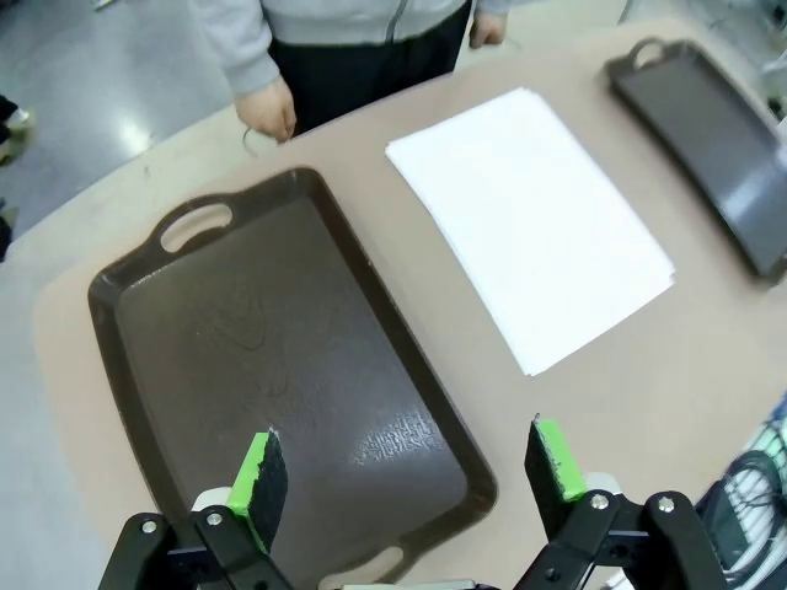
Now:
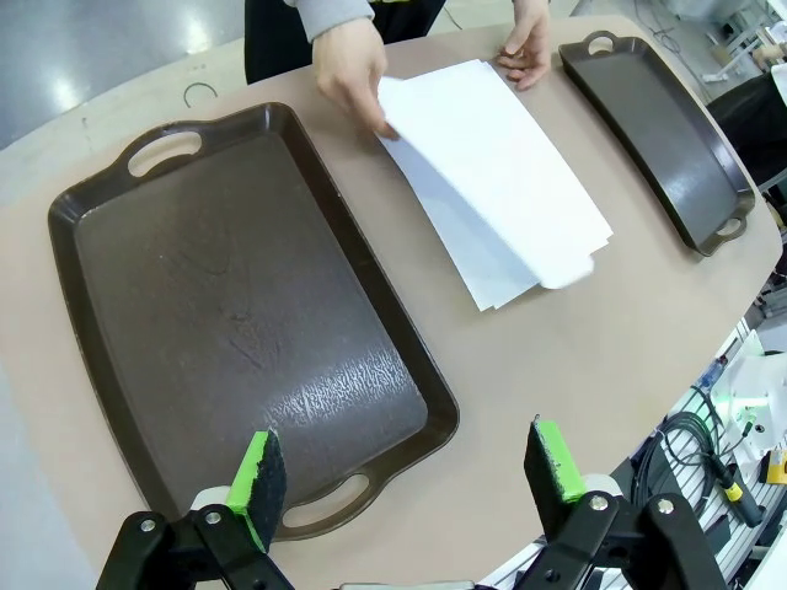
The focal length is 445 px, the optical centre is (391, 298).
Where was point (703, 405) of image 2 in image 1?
[775, 440]
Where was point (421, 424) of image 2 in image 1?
[459, 500]
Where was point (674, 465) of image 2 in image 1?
[741, 507]
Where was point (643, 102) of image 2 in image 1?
[700, 114]
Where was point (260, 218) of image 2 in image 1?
[292, 290]
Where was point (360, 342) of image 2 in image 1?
[397, 415]
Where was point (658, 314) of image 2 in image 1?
[725, 357]
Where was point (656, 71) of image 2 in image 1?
[710, 76]
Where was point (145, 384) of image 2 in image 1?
[188, 457]
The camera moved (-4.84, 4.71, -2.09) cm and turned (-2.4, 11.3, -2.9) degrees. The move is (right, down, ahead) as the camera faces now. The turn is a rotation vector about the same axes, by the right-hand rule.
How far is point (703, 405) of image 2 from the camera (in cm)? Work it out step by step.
In image 1: (775, 440)
Lens distortion: too large to triangulate
Depth ≈ 65.5 cm
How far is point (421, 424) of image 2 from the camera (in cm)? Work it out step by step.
In image 1: (459, 500)
Lens distortion: too large to triangulate
Depth ≈ 40.1 cm
